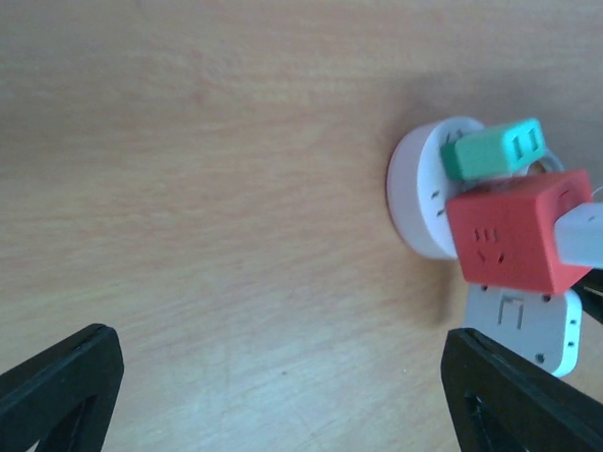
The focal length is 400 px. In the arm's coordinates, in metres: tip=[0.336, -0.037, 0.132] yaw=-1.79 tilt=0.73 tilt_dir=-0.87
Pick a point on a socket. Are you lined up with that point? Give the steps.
Socket: at (419, 186)
Spot straight below the gripper: (166, 294)
Offset right in the picture ~ 0.152 m
Offset up in the picture ~ 0.067 m
Picture right, in the arm's axes = (cos(yaw), sin(yaw)) = (cos(-1.79), sin(-1.79)) = (-0.217, -0.976)
Picture up, in the arm's axes = (-sin(yaw), cos(yaw)) = (0.976, -0.217)
Move = offset right * picture right + offset up * picture up = 0.152 * (-0.217, -0.976) + 0.067 * (0.976, -0.217) = (0.032, -0.163) m
Goal = tip + move = (0.336, -0.037) + (0.032, -0.163) = (0.368, -0.200) m
Distance to move = sqrt(0.032**2 + (-0.163)**2) = 0.166 m
Lined up (within 0.02 m)? 0.166 >= 0.02, so no
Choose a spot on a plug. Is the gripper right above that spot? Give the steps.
Plug: at (502, 149)
Spot straight below the gripper: (166, 294)
Offset right in the picture ~ 0.173 m
Offset up in the picture ~ 0.085 m
Picture right, in the arm's axes = (cos(yaw), sin(yaw)) = (cos(-1.79), sin(-1.79)) = (-0.217, -0.976)
Picture up, in the arm's axes = (-sin(yaw), cos(yaw)) = (0.976, -0.217)
Move = offset right * picture right + offset up * picture up = 0.173 * (-0.217, -0.976) + 0.085 * (0.976, -0.217) = (0.045, -0.187) m
Goal = tip + move = (0.336, -0.037) + (0.045, -0.187) = (0.381, -0.224) m
Distance to move = sqrt(0.045**2 + (-0.187)**2) = 0.192 m
Lined up (within 0.02 m)? 0.192 >= 0.02, so no
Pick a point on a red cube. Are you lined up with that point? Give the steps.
Red cube: at (502, 220)
Spot straight below the gripper: (166, 294)
Offset right in the picture ~ 0.175 m
Offset up in the picture ~ 0.043 m
Picture right, in the arm's axes = (cos(yaw), sin(yaw)) = (cos(-1.79), sin(-1.79)) = (-0.217, -0.976)
Picture up, in the arm's axes = (-sin(yaw), cos(yaw)) = (0.976, -0.217)
Move = offset right * picture right + offset up * picture up = 0.175 * (-0.217, -0.976) + 0.043 * (0.976, -0.217) = (0.004, -0.180) m
Goal = tip + move = (0.336, -0.037) + (0.004, -0.180) = (0.340, -0.217) m
Distance to move = sqrt(0.004**2 + (-0.180)**2) = 0.180 m
Lined up (within 0.02 m)? 0.180 >= 0.02, so no
